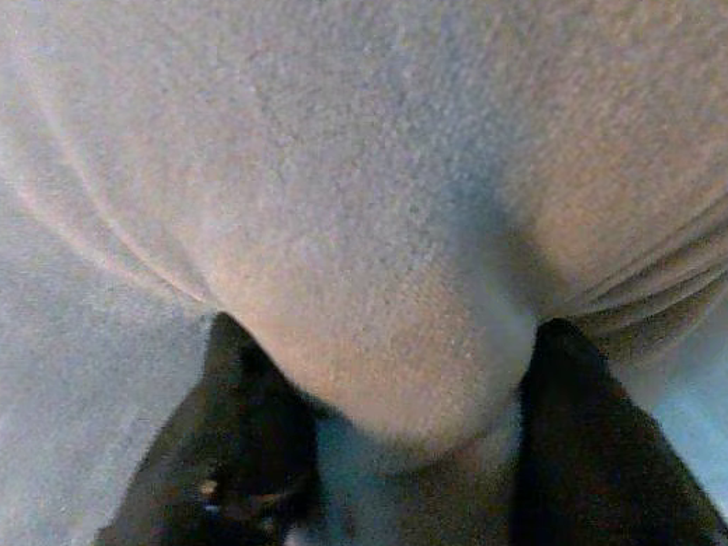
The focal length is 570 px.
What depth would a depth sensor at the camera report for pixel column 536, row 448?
Estimated at 6.8 cm.

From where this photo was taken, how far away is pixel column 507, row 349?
About 6.6 cm.

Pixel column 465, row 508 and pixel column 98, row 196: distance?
Somewhere around 6.5 cm.

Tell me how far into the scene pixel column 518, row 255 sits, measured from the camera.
Maybe 6.3 cm.

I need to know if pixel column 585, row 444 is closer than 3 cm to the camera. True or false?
False

